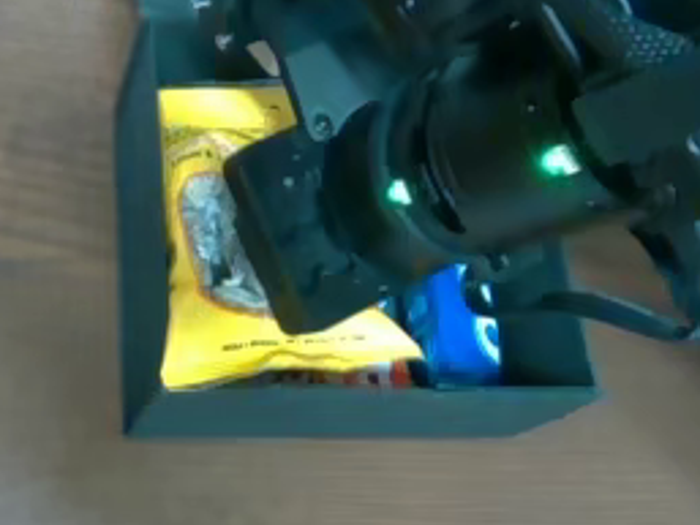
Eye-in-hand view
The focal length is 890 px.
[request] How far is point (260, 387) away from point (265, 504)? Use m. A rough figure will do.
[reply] 0.09
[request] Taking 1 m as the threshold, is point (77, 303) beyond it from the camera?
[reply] Nope
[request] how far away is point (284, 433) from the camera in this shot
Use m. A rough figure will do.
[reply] 0.41
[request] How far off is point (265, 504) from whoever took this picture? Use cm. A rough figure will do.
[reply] 41
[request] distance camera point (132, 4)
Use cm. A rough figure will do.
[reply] 51
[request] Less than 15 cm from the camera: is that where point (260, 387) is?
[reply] Nope
